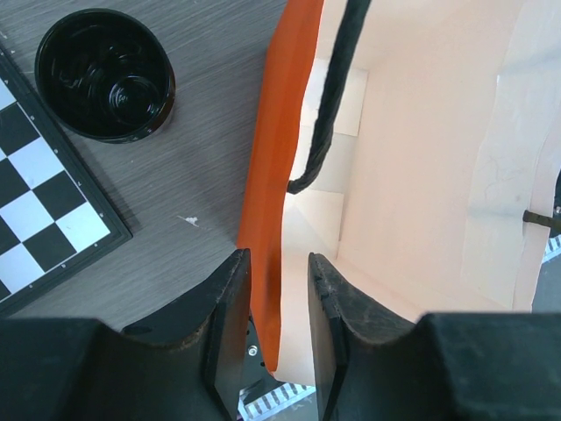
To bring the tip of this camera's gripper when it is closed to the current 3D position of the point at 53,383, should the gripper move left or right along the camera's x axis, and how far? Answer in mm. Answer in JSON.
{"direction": "left", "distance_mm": 17}

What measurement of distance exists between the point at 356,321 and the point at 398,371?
0.04m

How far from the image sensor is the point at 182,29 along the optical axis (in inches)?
14.82

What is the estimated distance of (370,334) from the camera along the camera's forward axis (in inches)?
2.73

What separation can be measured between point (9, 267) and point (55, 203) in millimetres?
74

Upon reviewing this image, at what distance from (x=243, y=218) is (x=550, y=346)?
0.34m

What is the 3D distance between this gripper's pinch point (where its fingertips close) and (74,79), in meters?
0.24

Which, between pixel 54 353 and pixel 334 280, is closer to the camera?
pixel 54 353

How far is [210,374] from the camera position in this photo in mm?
71

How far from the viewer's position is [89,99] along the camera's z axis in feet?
1.04

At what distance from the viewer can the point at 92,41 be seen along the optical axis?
11.09 inches

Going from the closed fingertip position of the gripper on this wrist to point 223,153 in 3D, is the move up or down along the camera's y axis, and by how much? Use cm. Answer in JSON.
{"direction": "up", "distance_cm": 7.7}

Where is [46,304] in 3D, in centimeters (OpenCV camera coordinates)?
(-23.5, 9.4, 37.7)

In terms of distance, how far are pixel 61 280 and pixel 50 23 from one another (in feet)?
0.80

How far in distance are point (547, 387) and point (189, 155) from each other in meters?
0.38

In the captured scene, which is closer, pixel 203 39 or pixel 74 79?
pixel 74 79

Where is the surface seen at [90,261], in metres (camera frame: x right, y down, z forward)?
(-0.182, 0.049, 0.362)

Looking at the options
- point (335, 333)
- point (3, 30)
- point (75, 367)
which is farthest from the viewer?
point (3, 30)

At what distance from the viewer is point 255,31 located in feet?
1.27

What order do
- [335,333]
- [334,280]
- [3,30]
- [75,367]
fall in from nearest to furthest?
[75,367], [335,333], [334,280], [3,30]

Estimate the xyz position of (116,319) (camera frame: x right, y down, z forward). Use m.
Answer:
(-0.169, 0.112, 0.389)

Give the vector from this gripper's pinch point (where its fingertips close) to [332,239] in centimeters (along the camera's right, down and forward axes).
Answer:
(5.8, 1.3, 26.5)

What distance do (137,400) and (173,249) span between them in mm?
361

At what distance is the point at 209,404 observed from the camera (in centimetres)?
7.2

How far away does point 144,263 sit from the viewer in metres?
0.39

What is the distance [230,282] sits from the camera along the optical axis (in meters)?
0.11

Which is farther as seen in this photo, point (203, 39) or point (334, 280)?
point (203, 39)
